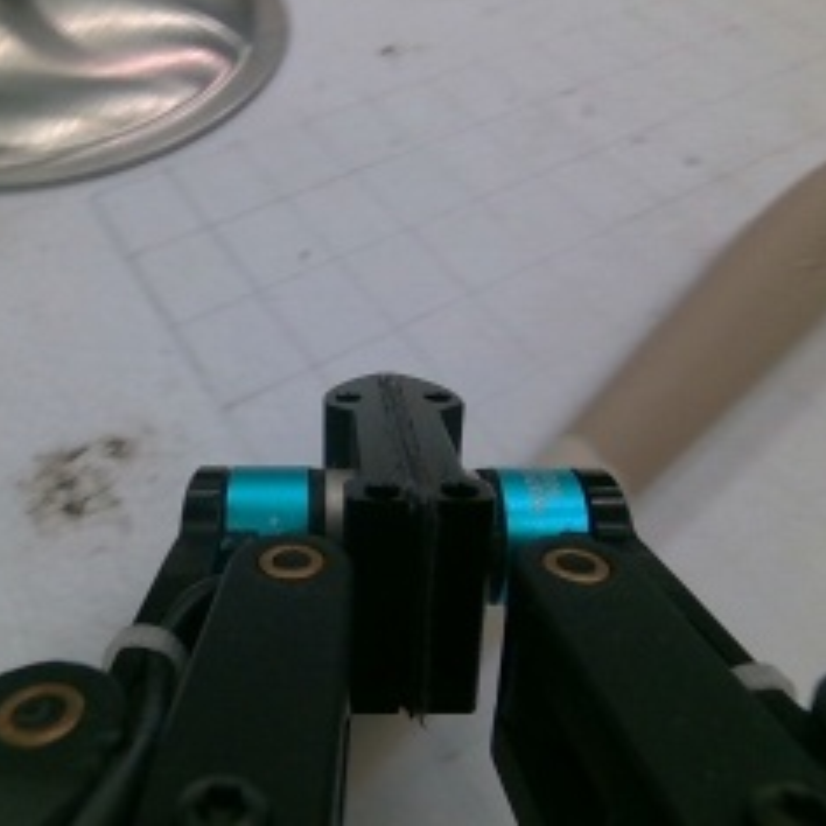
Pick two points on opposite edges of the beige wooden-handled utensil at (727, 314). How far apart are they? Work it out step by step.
Real size ≈ 2.1 cm
Edge pixels: (697, 284), (774, 361)
Apparent size = √((774 − 697)² + (361 − 284)²) = 109 px
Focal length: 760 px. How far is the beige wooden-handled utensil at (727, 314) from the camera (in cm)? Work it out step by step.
Depth = focal length × real size / apparent size = 760 × 2.1 / 109 = 14.6 cm
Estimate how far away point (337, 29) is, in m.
0.23
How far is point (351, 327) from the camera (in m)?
0.16
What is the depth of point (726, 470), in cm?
13.8
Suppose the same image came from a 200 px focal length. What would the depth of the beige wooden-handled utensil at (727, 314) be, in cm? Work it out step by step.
Depth = focal length × real size / apparent size = 200 × 2.1 / 109 = 3.9 cm
